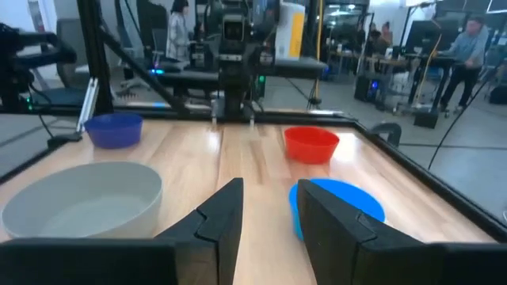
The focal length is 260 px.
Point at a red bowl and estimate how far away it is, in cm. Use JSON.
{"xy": [309, 147], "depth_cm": 51.6}
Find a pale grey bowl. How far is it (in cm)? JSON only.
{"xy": [96, 200], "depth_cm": 35.7}
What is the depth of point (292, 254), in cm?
30.9
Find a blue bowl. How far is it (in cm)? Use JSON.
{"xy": [106, 137], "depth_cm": 52.2}
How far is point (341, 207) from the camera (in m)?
0.08
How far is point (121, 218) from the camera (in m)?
0.34
